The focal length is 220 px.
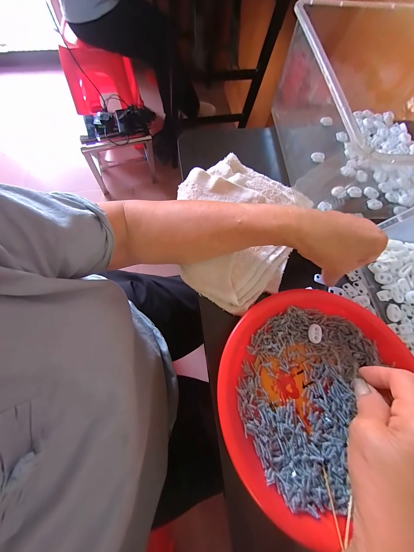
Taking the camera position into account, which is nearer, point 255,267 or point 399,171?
point 255,267

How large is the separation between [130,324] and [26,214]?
0.602ft

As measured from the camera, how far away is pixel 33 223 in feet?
0.554

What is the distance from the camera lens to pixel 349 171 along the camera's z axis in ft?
1.242

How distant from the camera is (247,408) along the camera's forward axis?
26.7 cm

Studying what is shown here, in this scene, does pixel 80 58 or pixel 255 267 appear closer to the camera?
pixel 255 267

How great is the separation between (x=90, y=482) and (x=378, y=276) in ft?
1.267

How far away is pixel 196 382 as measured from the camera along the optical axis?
58.6cm

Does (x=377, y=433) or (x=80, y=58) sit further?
(x=80, y=58)

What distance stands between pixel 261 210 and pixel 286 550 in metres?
0.305

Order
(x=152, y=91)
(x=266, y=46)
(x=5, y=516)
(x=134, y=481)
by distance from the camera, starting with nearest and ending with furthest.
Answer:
1. (x=5, y=516)
2. (x=134, y=481)
3. (x=266, y=46)
4. (x=152, y=91)

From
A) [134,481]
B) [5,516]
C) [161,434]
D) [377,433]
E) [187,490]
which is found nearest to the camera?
[5,516]

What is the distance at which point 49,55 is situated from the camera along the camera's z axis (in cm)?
125.8

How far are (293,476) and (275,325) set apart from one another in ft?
0.465

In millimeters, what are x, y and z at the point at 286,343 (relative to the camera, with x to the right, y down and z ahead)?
(94, 77, 292)

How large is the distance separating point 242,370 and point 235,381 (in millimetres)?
15

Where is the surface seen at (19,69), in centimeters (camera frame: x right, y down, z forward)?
(-132.9, -147.7, 123.0)

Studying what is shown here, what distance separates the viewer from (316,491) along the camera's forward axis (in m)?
0.255

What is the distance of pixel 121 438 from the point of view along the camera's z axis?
0.734ft

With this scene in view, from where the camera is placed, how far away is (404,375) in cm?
21.3

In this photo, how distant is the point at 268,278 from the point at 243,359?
4.12 inches

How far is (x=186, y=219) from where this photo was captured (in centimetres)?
25.2

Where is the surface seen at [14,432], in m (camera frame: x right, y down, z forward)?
(-0.131, 0.103, 0.150)
